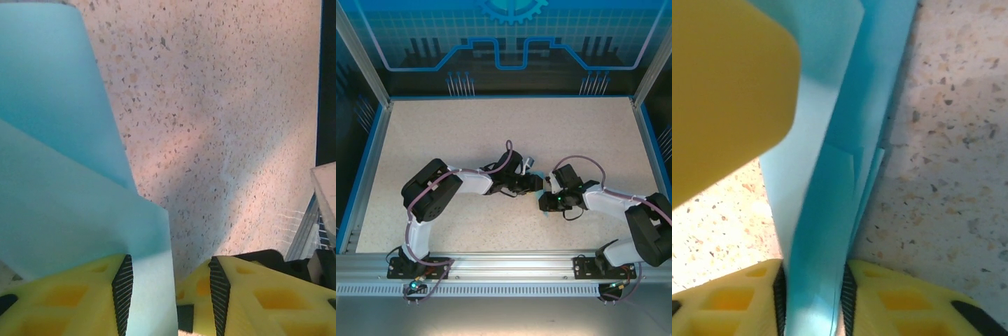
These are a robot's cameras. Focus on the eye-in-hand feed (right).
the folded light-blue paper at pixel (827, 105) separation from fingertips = 55 millimetres
